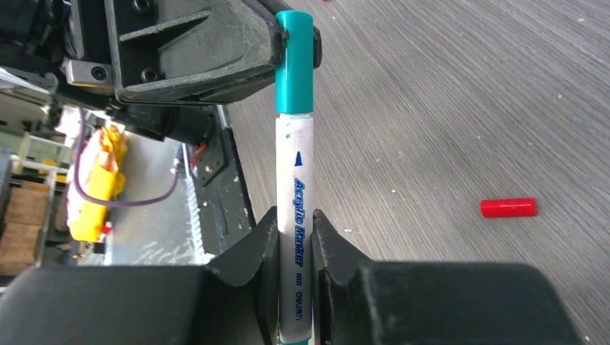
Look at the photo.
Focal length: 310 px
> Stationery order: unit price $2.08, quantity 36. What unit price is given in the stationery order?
The unit price is $2.08.
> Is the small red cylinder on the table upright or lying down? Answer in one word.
Lying
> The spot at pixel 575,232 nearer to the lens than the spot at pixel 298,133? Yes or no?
No
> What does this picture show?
Two dark robot grippers hold a white and teal marker between them above a grey wood-grain table, with a small red cylinder lying on it.
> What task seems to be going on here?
Handling a marker with two grippers
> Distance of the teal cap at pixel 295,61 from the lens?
That's 3.8 inches.
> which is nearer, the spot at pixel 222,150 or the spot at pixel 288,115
Looks like the spot at pixel 288,115.
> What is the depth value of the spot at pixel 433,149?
Maybe 10.1 inches.
